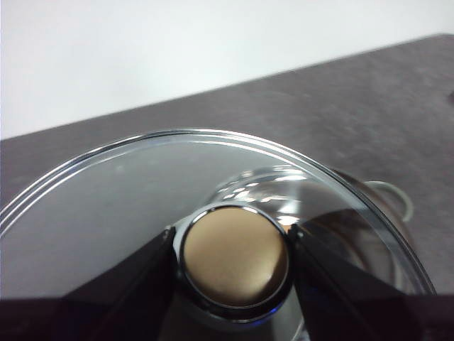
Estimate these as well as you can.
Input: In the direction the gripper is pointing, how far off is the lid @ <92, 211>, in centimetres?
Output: 4.2 cm
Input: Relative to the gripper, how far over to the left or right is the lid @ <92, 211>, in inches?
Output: 3.0 in to the left
